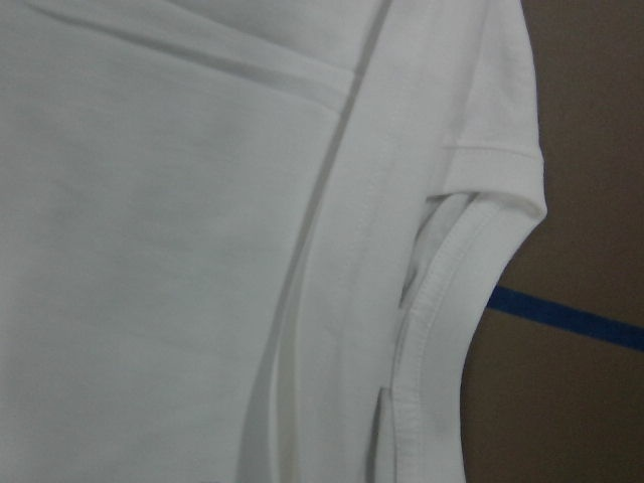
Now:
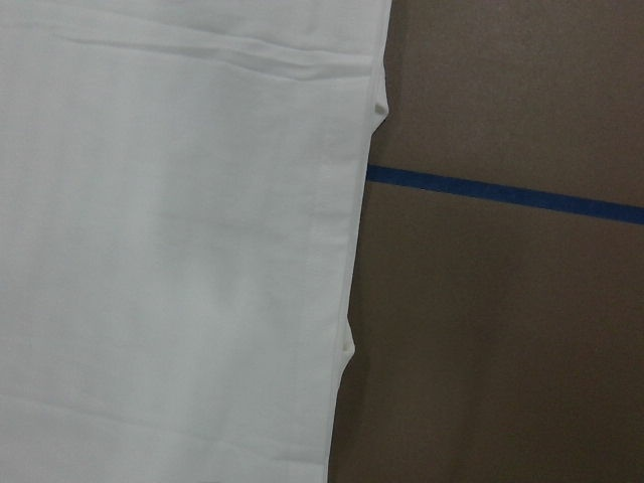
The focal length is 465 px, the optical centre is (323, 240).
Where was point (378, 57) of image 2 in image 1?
[535, 138]
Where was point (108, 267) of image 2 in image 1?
[66, 436]
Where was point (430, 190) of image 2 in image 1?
[596, 340]
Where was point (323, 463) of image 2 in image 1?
out of view
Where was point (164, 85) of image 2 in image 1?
[208, 119]
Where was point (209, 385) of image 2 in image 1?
out of view
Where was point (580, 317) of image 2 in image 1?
out of view
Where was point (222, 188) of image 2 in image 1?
[295, 307]
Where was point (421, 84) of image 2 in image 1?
[586, 185]
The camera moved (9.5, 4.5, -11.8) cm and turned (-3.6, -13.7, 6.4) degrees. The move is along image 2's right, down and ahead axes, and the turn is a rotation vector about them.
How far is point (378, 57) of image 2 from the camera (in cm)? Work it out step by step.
In image 1: (535, 138)
Lens distortion: small
With the camera's turn undone = (535, 138) rotated by (3.6, 13.7, -6.4) degrees = (677, 54)
Disparity in x = 677 − 378 = 299 px
Pixels from centre = 677 − 323 = 354 px
Depth = (focal length × move right − pixels from centre × move ahead) ÷ disparity = (465 × 9.5 − 354 × (-11.8)) ÷ 299 = (4417.5 − (-4177.2)) ÷ 299 = 8594.7 ÷ 299 = 28.7 cm
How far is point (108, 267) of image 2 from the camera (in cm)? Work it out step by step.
In image 1: (66, 436)
Lens distortion: small
With the camera's turn undone = (66, 436) rotated by (3.6, 13.7, -6.4) degrees = (219, 406)
Disparity in y = 406 − 267 = 139 px
Pixels from centre = 406 − 240 = 166 px
Depth = (focal length × move down − pixels from centre × move ahead) ÷ disparity = (465 × 4.5 − 166 × (-11.8)) ÷ 139 = (2092.5 − (-1958.8)) ÷ 139 = 4051.3 ÷ 139 = 29.1 cm
